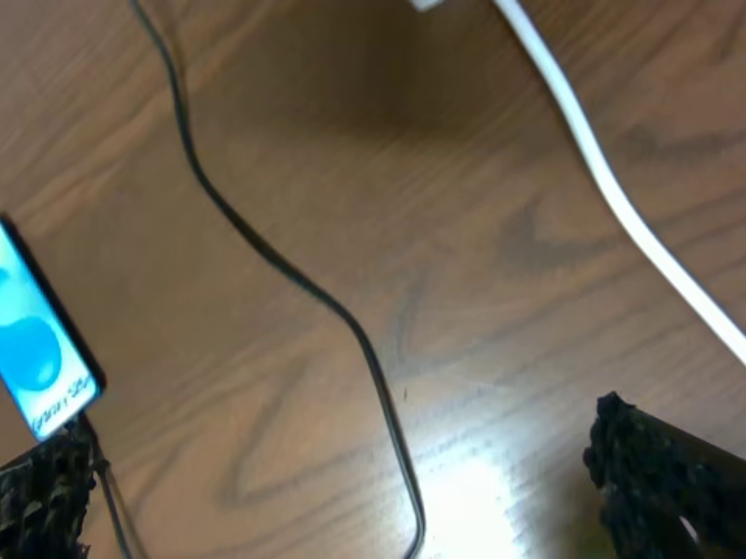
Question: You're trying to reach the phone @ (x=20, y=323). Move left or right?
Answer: Left

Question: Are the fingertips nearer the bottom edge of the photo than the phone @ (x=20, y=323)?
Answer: Yes

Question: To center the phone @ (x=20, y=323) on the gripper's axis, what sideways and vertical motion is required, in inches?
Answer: 8.7 inches left; 4.4 inches down

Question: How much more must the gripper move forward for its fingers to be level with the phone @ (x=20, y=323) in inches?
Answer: ~9.8 inches

